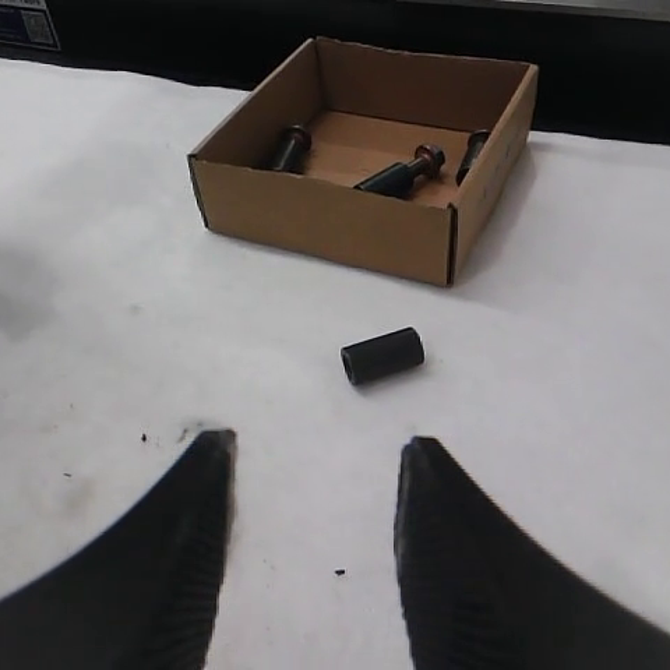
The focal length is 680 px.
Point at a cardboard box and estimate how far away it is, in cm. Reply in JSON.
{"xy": [370, 103], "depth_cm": 46.3}
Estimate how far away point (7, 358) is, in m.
0.338
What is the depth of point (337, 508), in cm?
25.9
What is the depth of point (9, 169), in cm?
47.5
